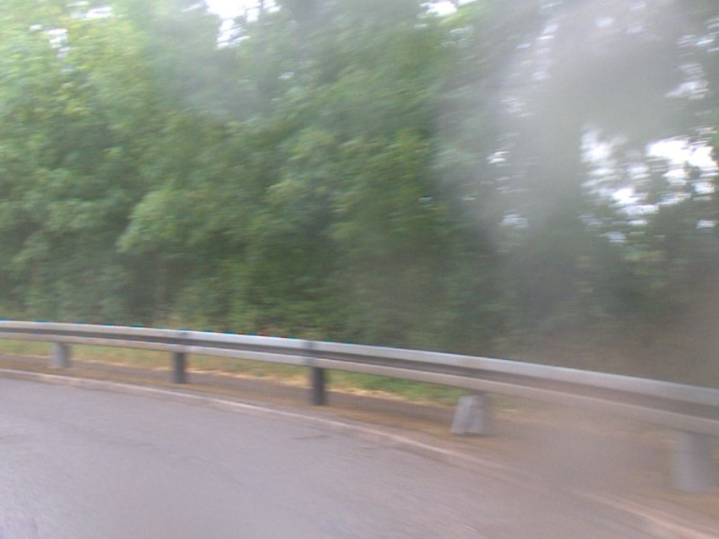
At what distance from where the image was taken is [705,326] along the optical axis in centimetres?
1486

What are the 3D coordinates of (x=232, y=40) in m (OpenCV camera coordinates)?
(-2.12, -3.67, 23.41)

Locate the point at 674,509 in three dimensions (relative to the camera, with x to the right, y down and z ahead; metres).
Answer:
(2.03, 1.48, 8.64)

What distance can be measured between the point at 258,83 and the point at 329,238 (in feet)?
9.58

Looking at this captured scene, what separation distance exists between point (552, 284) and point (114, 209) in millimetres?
11481

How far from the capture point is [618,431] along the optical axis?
13606 millimetres

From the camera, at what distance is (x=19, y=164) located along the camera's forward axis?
88.2ft

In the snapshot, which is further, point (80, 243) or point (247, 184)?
point (80, 243)

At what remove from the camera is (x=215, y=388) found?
18982 millimetres

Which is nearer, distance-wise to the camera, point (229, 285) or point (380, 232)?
point (380, 232)

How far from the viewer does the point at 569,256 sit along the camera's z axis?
1702 cm

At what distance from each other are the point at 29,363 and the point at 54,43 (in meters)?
10.6

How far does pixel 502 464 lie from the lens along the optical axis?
11189 mm

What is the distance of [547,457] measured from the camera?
11142mm

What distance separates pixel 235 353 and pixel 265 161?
410 centimetres

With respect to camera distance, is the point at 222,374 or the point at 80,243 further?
the point at 80,243

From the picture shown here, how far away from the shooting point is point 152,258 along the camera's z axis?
2871 cm

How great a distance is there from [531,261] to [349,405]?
2.98 m

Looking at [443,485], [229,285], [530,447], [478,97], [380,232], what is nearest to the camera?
[443,485]

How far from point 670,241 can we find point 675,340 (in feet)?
5.00

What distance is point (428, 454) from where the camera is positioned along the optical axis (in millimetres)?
12510

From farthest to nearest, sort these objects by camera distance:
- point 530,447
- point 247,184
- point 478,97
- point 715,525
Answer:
point 247,184 → point 478,97 → point 530,447 → point 715,525

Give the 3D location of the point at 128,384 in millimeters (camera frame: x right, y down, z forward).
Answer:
(-3337, 1607, 20186)
